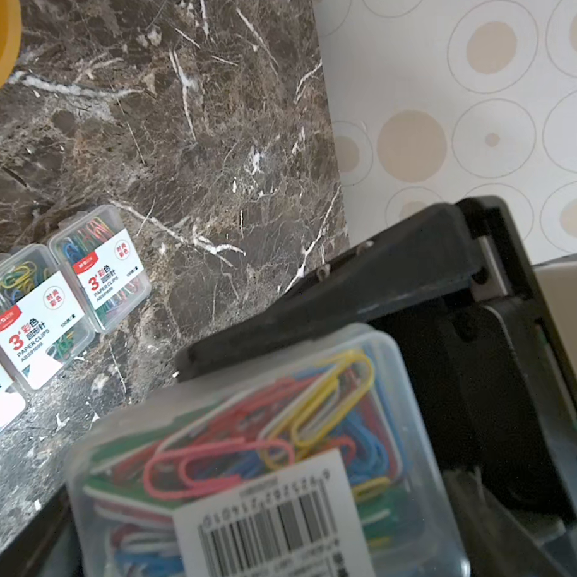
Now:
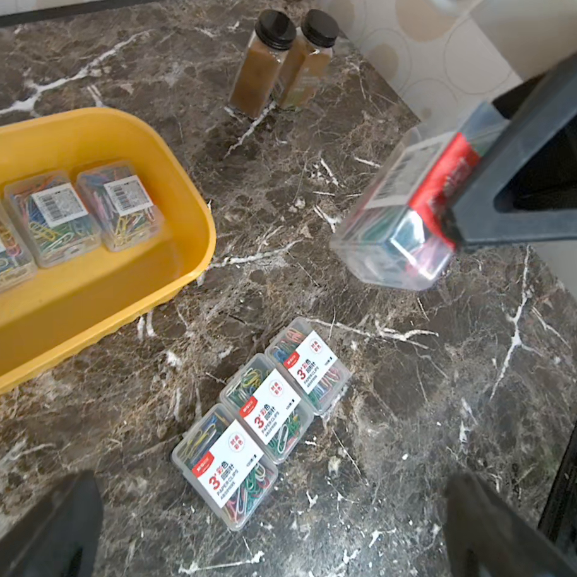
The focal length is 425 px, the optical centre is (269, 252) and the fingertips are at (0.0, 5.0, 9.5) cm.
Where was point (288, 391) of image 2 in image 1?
[69, 304]
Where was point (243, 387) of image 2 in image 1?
[3, 288]
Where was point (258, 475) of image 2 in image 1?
out of view
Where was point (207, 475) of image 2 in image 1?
out of view
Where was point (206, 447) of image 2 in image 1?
out of view
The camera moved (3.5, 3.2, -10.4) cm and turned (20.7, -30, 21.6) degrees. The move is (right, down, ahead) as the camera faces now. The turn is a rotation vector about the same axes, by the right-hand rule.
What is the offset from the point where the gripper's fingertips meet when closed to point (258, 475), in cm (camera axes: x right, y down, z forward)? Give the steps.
Same point in image 1: out of view, so can't triangulate
Depth by eye ≈ 31.7 cm
Right of the camera ≈ -0.8 cm
Down from the camera ≈ 15.6 cm
From the fingertips = (right, down, depth) - fingertips = (-0.8, 15.6, 31.7) - (0.0, 5.0, 9.5) = (-0.8, 10.6, 22.2) cm
Would closing now pinch that exact spot? no
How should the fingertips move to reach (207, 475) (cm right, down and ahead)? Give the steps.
Same point in image 1: out of view, so can't triangulate
Depth by eye ≈ 30.0 cm
Right of the camera ≈ -4.4 cm
Down from the camera ≈ 14.7 cm
From the fingertips = (right, down, depth) - fingertips = (-4.4, 14.7, 30.0) - (0.0, 5.0, 9.5) = (-4.4, 9.7, 20.5) cm
Would closing now pinch that exact spot? no
